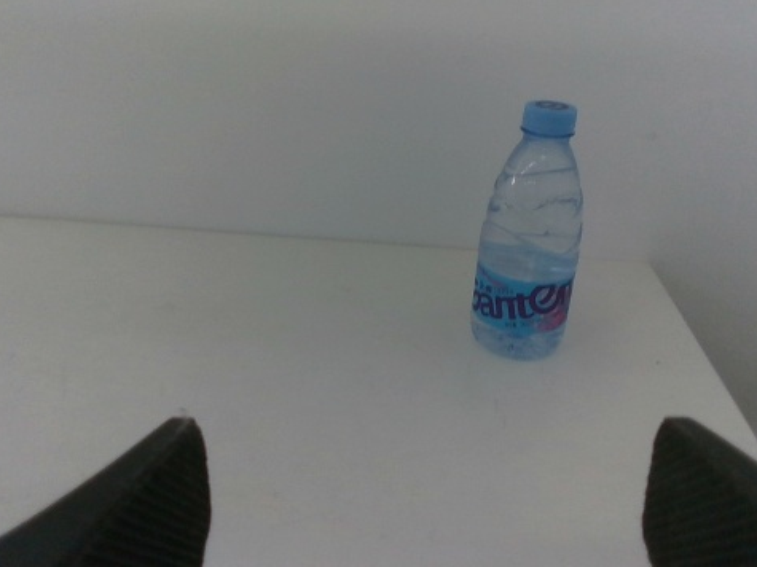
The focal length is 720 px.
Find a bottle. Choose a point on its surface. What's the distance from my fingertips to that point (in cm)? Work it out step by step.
Where the fingertips would meet: pixel (430, 470), depth: about 11.9 cm
Bottle: pixel (529, 238), depth: about 44.7 cm
Ahead = object depth - fingertip depth = 44.7 - 11.9 = 32.8 cm
Right of the fingertips: about 8.0 cm
Down from the fingertips: about -5.7 cm
Distance = sqrt(ahead^2 + right^2 + down^2) = sqrt(32.8^2 + 8.0^2 + (-5.7)^2) = 34.2 cm
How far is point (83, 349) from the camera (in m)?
0.46
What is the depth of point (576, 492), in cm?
38.6
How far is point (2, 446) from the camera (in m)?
0.38
